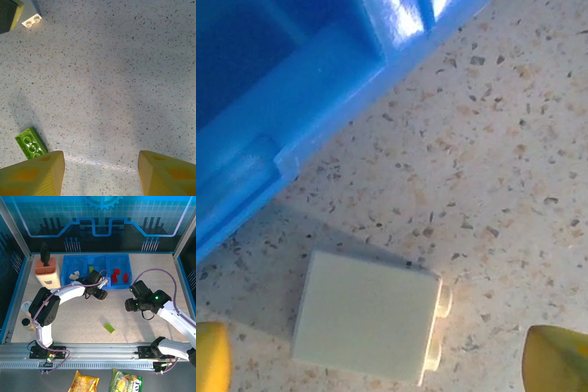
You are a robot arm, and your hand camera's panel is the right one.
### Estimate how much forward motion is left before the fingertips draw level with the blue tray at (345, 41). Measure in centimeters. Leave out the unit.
2.8

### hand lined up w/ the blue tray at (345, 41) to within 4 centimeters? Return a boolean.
false

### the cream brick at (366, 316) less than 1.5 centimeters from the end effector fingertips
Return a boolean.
false

